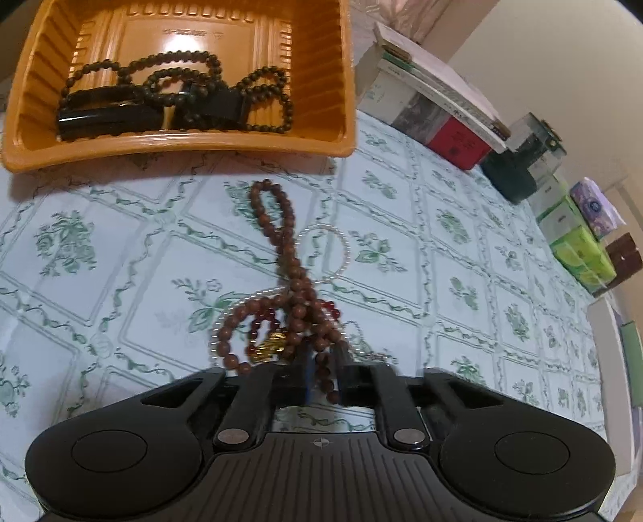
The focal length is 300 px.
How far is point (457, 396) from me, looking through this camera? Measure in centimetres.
About 7.4 centimetres

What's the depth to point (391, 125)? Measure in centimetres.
About 38.2 centimetres

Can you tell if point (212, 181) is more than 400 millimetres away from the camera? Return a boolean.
False

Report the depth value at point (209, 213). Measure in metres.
About 0.183 metres

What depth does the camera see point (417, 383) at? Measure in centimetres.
About 8.5 centimetres

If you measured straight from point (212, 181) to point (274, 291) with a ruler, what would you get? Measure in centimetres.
About 9.3 centimetres

